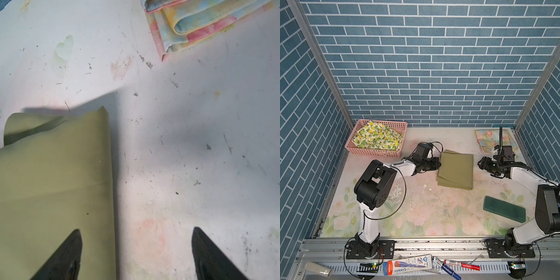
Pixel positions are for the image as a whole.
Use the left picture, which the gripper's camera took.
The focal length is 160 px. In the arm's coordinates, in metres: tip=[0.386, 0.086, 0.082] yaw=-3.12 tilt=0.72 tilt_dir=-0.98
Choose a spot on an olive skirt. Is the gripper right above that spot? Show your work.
Olive skirt: at (40, 182)
Going straight down, the gripper lands at: (162, 208)
Offset right in the picture ≈ -0.112 m
Offset up in the picture ≈ 0.023 m
Picture right, in the arm's axes = (cos(yaw), sin(yaw)) = (cos(-3.12), sin(-3.12)) = (-1.000, -0.022)
Picture up, in the arm's axes = (-sin(yaw), cos(yaw)) = (0.022, -1.000)
Move = offset right * picture right + offset up * picture up = -0.112 * (-1.000, -0.022) + 0.023 * (0.022, -1.000) = (0.113, -0.021) m
Goal = tip + move = (0.386, 0.086) + (0.113, -0.021) = (0.499, 0.065) m
Distance to move = sqrt(0.113^2 + (-0.021)^2) = 0.115 m
Lined up (within 0.02 m)? 0.115 >= 0.02, so no
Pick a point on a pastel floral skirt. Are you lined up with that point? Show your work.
Pastel floral skirt: at (197, 22)
Going straight down, the gripper lands at: (162, 208)
Offset right in the picture ≈ 0.041 m
Offset up in the picture ≈ 0.156 m
Picture right, in the arm's axes = (cos(yaw), sin(yaw)) = (cos(-3.12), sin(-3.12)) = (-1.000, -0.022)
Picture up, in the arm's axes = (-sin(yaw), cos(yaw)) = (0.022, -1.000)
Move = offset right * picture right + offset up * picture up = 0.041 * (-1.000, -0.022) + 0.156 * (0.022, -1.000) = (-0.038, -0.157) m
Goal = tip + move = (0.386, 0.086) + (-0.038, -0.157) = (0.348, -0.071) m
Distance to move = sqrt((-0.038)^2 + (-0.157)^2) = 0.162 m
Lined up (within 0.02 m)? 0.162 >= 0.02, so no
